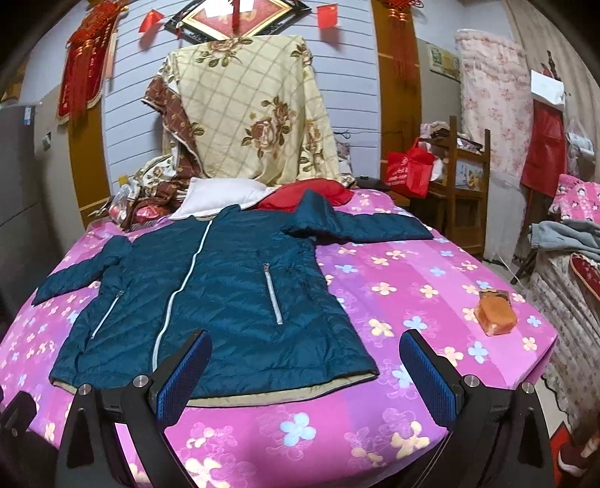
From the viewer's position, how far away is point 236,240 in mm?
591

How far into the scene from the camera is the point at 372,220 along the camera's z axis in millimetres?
669

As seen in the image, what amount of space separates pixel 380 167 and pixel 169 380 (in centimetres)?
160.1

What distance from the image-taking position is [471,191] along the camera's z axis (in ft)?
3.390

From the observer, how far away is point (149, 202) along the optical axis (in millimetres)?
920

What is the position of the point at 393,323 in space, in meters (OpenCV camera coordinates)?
(0.146, 0.089, 0.340)

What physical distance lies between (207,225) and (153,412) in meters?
0.719

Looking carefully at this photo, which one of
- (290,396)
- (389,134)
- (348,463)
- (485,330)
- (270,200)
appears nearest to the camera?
(348,463)

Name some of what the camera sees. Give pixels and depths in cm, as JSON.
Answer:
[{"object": "orange packet", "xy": [494, 309], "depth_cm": 29.3}, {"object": "red cushion", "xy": [285, 197], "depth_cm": 81.1}, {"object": "red bag", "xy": [408, 171], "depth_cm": 113.1}, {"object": "dark teal quilted jacket", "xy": [221, 295], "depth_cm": 37.2}, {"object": "cream floral quilt", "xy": [247, 112], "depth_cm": 96.9}, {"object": "pink flowered bed cover", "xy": [412, 300], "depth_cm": 38.6}]

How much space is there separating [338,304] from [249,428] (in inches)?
8.71

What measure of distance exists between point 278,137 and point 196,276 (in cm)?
93.6

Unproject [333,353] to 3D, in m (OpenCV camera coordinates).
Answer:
(0.039, 0.105, 0.267)

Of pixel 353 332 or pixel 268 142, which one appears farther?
pixel 268 142

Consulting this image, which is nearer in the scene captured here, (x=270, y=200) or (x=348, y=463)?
(x=348, y=463)

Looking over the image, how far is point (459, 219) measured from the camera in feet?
3.648

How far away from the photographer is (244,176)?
1.130 metres

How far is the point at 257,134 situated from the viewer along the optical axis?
3.352 ft

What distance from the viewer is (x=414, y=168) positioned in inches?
43.58
